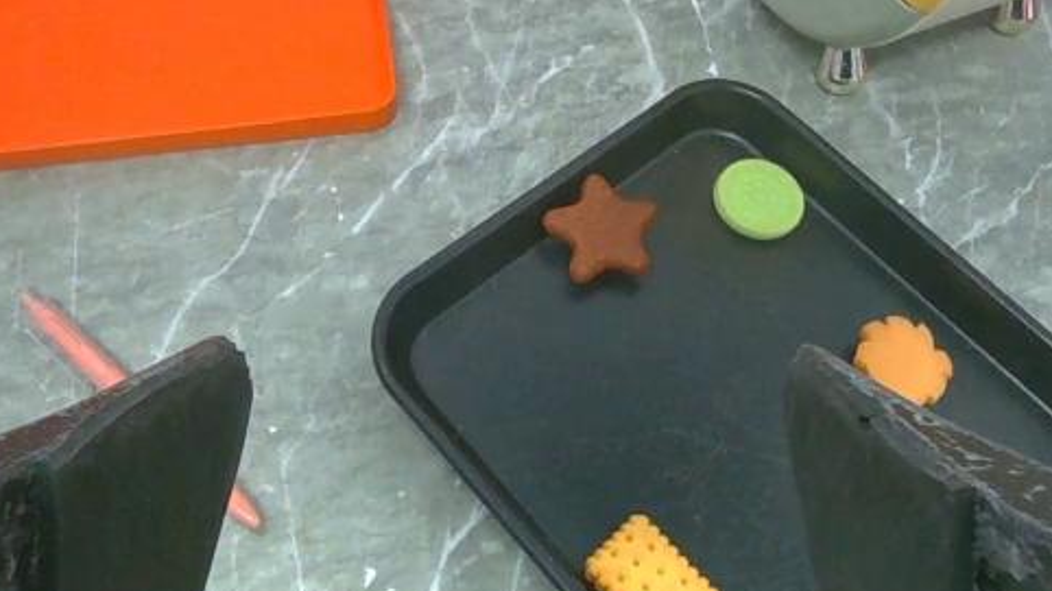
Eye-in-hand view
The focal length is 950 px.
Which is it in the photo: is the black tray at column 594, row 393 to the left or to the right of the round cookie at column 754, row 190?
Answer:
left
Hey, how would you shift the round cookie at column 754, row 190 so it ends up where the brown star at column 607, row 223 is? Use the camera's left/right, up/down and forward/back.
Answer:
left 0.073 meters, then down 0.017 meters, then back 0.031 meters
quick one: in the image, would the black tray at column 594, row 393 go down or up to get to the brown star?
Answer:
up
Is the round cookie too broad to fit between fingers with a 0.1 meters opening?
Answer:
no
